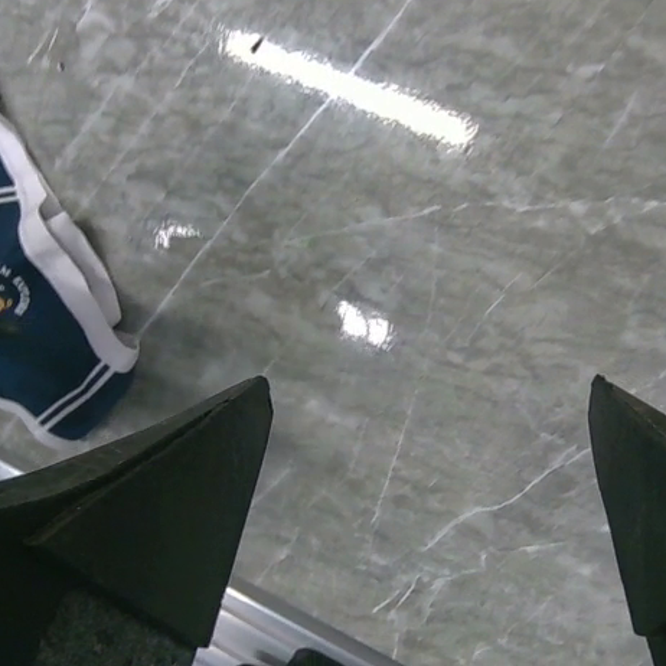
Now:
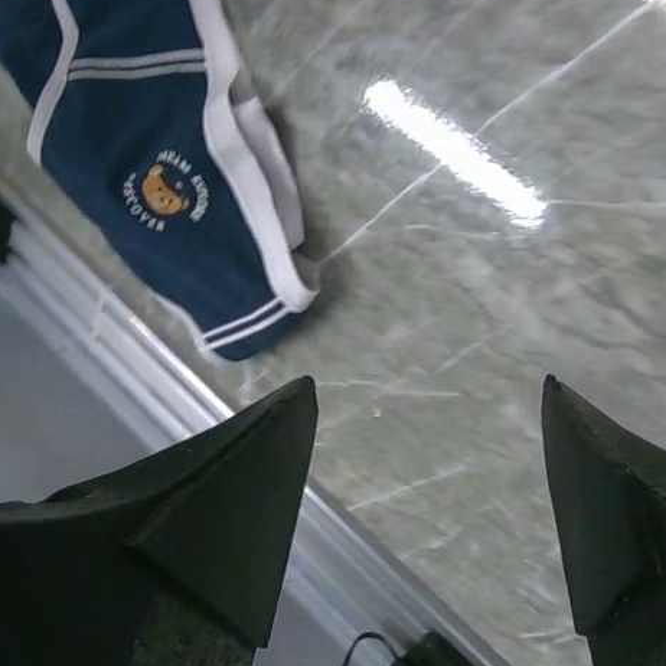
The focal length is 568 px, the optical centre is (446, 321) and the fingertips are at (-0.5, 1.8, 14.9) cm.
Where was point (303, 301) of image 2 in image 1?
[126, 361]
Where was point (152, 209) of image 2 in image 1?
out of view
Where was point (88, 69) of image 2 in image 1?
out of view
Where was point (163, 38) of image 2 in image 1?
out of view
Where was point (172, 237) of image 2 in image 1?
out of view
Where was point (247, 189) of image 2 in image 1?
[63, 280]
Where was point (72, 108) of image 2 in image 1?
out of view
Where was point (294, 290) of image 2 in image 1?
[116, 351]
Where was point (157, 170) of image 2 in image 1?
out of view
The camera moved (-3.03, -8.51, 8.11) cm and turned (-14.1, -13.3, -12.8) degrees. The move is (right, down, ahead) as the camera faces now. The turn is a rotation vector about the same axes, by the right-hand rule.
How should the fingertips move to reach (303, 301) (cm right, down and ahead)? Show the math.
Match in image 1: (126, 361)
Lens distortion: small
Corrected for the turn = (126, 361) rotated by (14.1, 13.3, 12.8) degrees = (290, 170)
Disparity in y = 170 - 301 = -131 px
Pixels from centre = 170 - 321 = -151 px
Depth = (focal length * move down - pixels from centre * move ahead) / disparity = (568 * (-8.51) - (-151) * 8.11) / (-131) = (-4833.68 - (-1224.61)) / (-131) = -3609.07 / (-131) = 27.6 cm
Right of the camera = (x - centre x) * depth / focal length = (303 - 446) * 27.6 / 568 = -6.9 cm
Down from the camera = (y - centre y) * depth / focal length = (301 - 321) * 27.6 / 568 = -1.0 cm
Offset = (right, down, depth) - fingertips = (-6.9, -1.0, 27.6) - (-0.5, 1.8, 14.9) = (-6.4, -2.8, 12.7) cm
If I closed now, would that point be between the fingertips? no
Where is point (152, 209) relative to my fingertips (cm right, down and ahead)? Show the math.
Match in image 1: out of view, so can't triangulate
Depth ~ 27.3 cm
Right of the camera ~ -14.3 cm
Down from the camera ~ -5.4 cm
Offset = (right, down, depth) - fingertips = (-14.3, -5.4, 27.3) - (-0.5, 1.8, 14.9) = (-13.8, -7.2, 12.4) cm
If I closed now, would that point be between the fingertips? no
